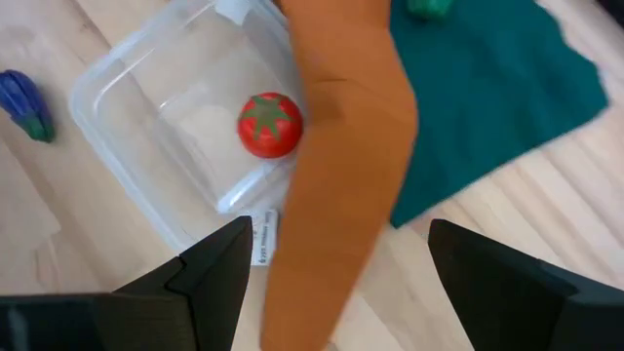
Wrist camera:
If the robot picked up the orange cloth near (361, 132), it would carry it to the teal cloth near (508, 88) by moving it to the right in the frame.
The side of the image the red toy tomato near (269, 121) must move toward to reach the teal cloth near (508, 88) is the right.
